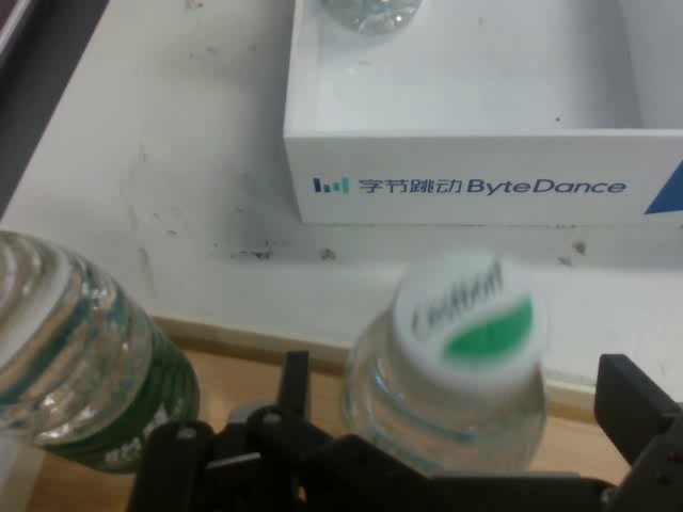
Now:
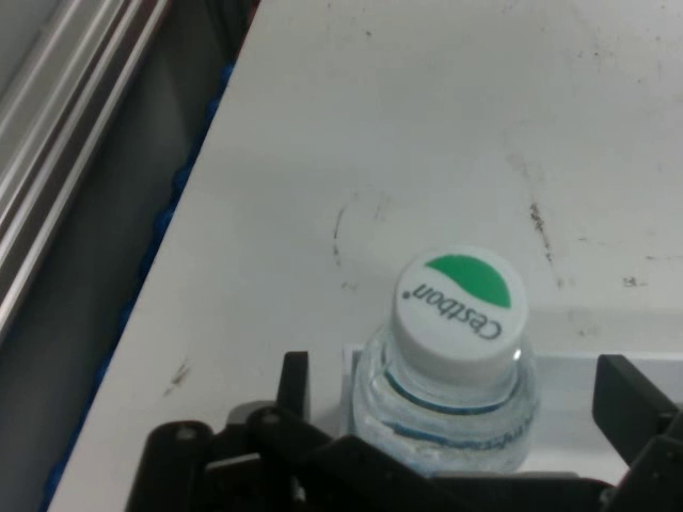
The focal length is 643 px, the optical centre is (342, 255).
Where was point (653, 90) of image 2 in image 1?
out of view
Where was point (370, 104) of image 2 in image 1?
out of view
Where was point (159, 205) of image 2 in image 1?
out of view
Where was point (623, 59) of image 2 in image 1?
out of view
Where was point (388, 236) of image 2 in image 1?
out of view
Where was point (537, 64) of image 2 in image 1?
out of view
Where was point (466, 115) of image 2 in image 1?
out of view
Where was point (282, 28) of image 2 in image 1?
out of view
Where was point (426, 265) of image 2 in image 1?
moved
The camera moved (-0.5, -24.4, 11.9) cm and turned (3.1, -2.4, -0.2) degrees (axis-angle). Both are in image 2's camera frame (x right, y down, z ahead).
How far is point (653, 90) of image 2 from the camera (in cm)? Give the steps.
Match in image 1: out of view, so can't triangulate
Depth ≈ 42.0 cm
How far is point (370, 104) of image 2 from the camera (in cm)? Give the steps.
Match in image 1: out of view, so can't triangulate
Depth ≈ 44.2 cm
